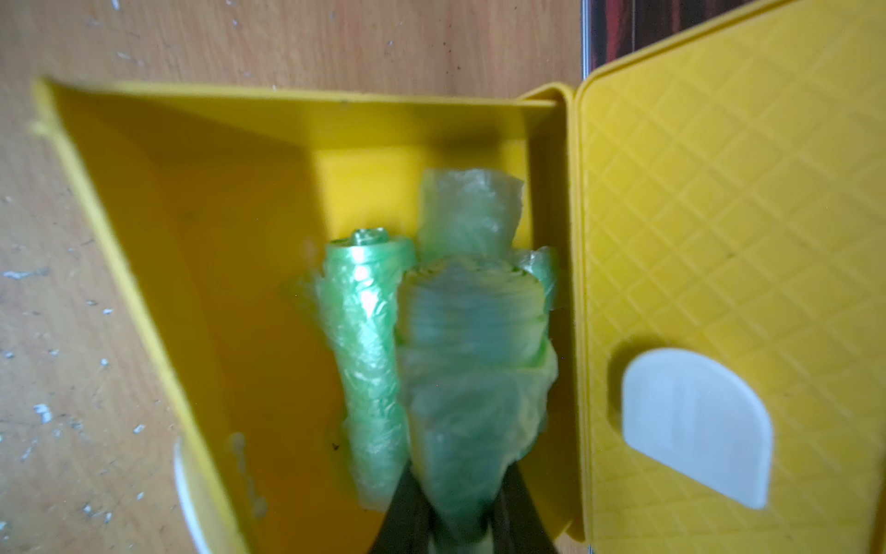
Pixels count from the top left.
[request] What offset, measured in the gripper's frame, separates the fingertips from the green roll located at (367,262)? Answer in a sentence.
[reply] The hand-frame displacement from the fingertips to the green roll located at (367,262) is 2.9 cm to the left, 4.4 cm up and 3.4 cm forward.
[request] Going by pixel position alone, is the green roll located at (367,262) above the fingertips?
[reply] Yes.
